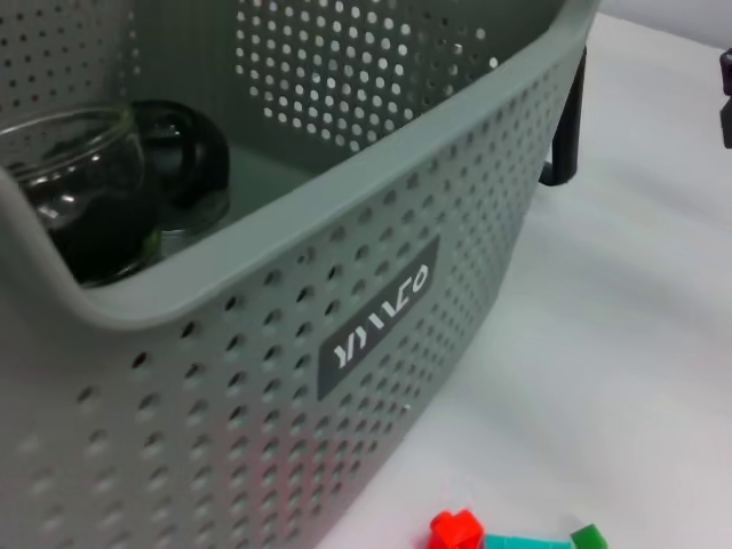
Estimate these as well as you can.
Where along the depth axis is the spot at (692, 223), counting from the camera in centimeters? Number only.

44.2

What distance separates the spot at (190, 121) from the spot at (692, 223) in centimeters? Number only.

31.1

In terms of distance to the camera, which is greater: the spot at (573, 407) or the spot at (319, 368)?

spot at (573, 407)

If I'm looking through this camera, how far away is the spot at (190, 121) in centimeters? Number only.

36.4

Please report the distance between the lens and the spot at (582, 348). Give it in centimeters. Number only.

33.6

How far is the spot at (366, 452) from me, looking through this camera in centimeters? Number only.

23.3

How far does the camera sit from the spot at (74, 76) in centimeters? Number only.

36.4

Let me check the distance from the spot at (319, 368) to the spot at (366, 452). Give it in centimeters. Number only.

7.2

